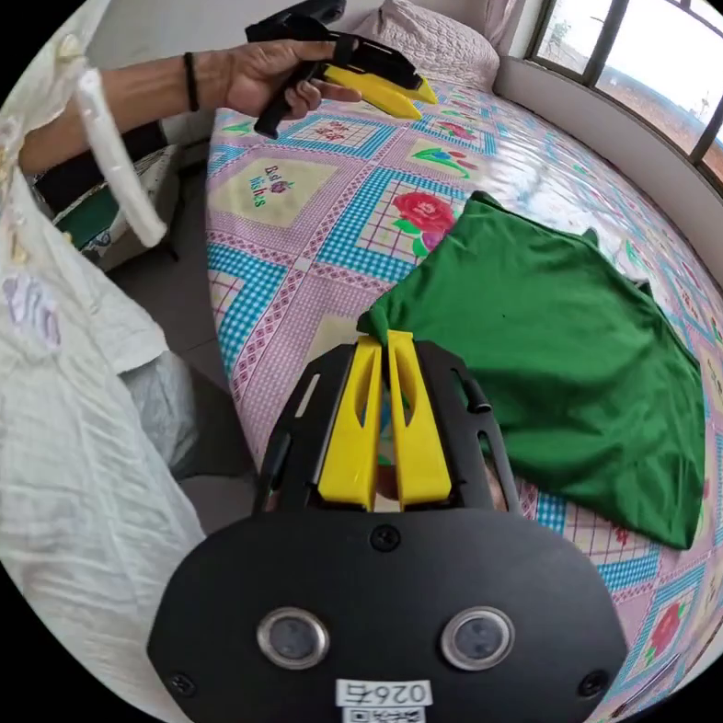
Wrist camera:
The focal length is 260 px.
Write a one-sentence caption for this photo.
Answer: A person uses two hand-held grippers beside a piece of green fabric on a bed with a floral patchwork cover.
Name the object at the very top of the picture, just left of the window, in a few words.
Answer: a pillow
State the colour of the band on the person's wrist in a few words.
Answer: black
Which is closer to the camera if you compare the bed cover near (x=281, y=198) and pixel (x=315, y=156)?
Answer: The bed cover near (x=281, y=198)
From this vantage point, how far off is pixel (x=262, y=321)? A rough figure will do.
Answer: 25 cm
